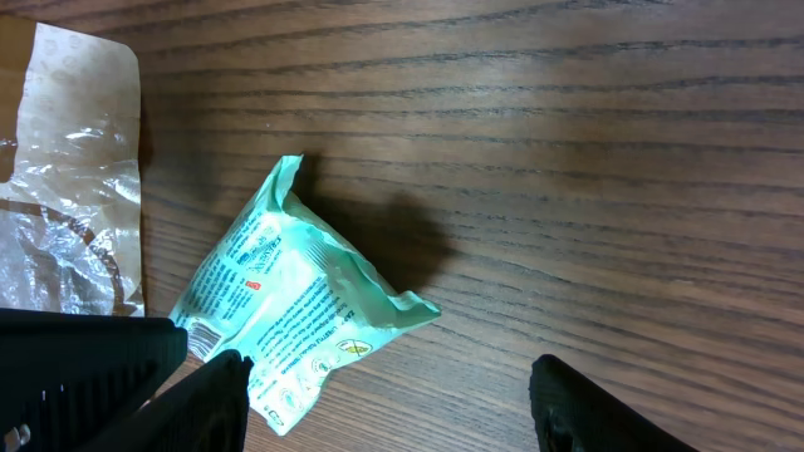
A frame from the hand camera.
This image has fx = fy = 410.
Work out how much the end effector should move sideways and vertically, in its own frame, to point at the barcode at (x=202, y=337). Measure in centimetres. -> 8.8 cm to the left; 5.1 cm down.
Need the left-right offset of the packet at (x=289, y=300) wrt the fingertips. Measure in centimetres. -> 3.8 cm to the left.
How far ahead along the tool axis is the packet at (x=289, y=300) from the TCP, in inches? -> 1.8 in.
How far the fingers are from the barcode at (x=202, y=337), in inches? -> 4.9 in.
